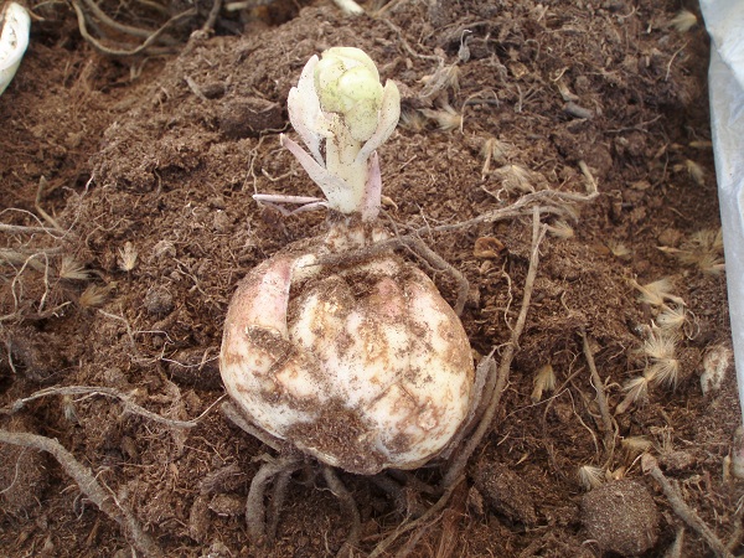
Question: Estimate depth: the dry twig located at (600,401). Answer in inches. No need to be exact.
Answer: 13

